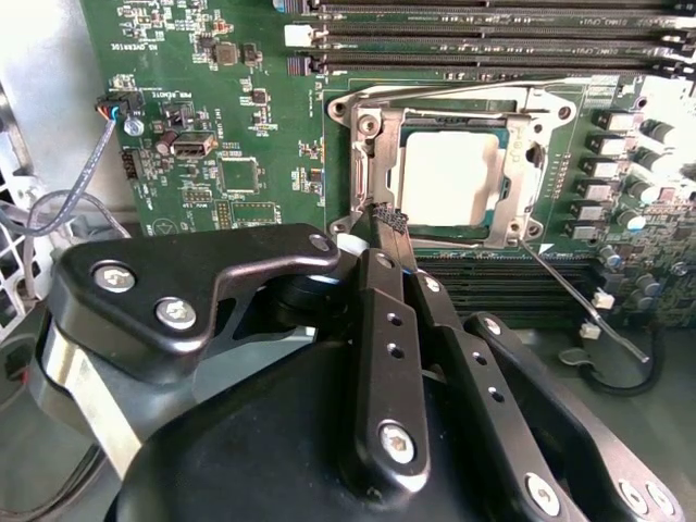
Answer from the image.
From the camera, how far is the thin locking lever at pixel (582,299)? Use cm. Roughly is fine. Number only. It may not be in the frame, in which case answer null. Answer: 21
Depth check: which is nearer the camera, the spot at pixel (661,374) or the spot at pixel (637,83)? Answer: spot at pixel (637,83)
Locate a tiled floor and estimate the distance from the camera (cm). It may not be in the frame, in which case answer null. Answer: null
What distance is the spot at pixel (611,457) from the camera at? Use cm. Roughly is fine. Number only. Answer: 9
